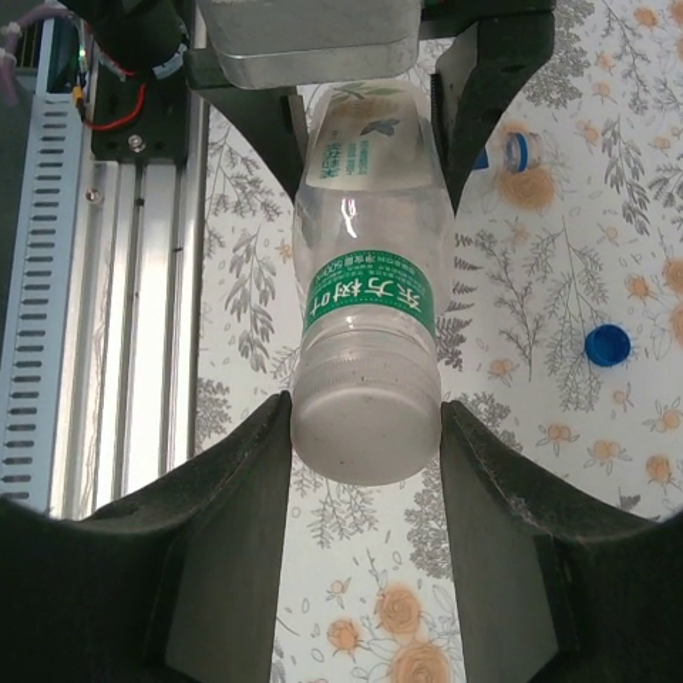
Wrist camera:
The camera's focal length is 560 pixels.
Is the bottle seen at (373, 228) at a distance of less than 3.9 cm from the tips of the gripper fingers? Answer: No.
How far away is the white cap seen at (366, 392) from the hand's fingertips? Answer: 15 mm.
